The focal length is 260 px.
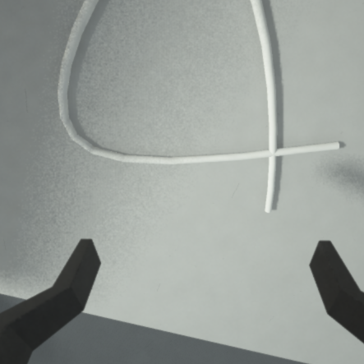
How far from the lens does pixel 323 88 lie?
0.176 metres

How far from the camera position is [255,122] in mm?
194

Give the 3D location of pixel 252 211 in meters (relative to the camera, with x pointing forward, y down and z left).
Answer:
(0.249, 0.028, -0.068)

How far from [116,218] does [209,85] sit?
155mm

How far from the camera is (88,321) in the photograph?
219.6cm

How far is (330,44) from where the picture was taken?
0.523 feet

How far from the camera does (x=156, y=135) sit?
0.671 feet

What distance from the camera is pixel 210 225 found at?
263 mm

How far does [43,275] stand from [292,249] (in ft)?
0.952

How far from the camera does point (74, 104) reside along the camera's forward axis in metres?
0.192

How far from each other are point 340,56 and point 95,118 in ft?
0.572

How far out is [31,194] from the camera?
0.809 ft

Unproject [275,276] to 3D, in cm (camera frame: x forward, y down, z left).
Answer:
(31.2, 11.4, -11.3)

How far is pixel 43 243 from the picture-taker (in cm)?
28.8

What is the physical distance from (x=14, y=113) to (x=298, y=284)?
13.54 inches

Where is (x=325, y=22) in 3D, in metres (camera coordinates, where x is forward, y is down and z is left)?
(0.153, -0.096, -0.087)
